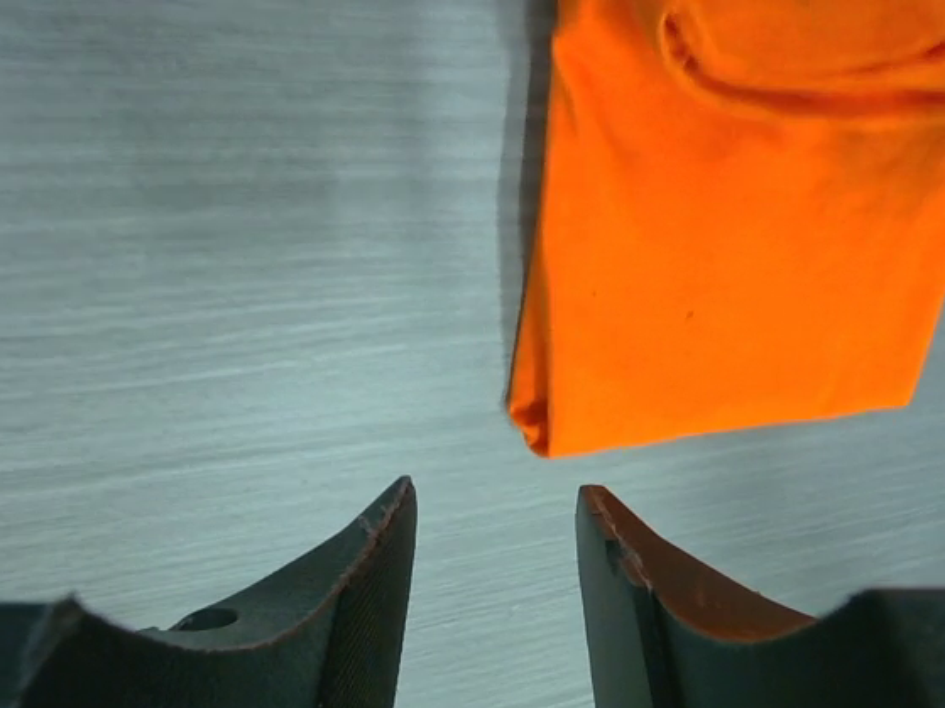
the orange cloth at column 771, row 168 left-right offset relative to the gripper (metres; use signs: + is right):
0.096
